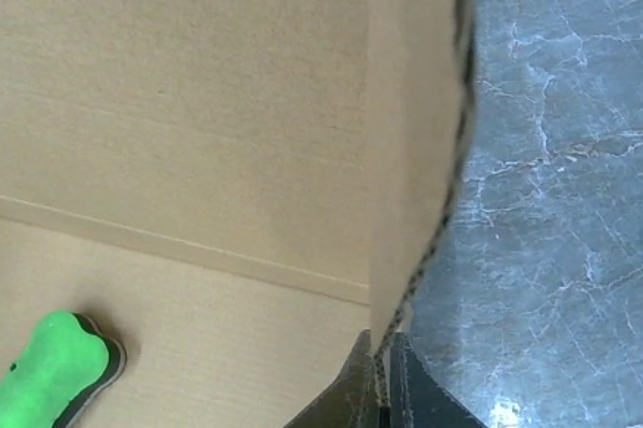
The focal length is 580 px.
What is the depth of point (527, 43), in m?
0.279
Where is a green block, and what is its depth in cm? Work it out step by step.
Pixel: (66, 364)
Endpoints: (10, 368), (74, 421)
Apparent size = sqrt((74 - 10)^2 + (421 - 368)^2) = 83 px
True size ≈ 3.7 cm
Depth = focal length * true size / apparent size = 580 * 3.7 / 83 = 25.9 cm
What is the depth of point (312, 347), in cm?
26.4
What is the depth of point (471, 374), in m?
0.258
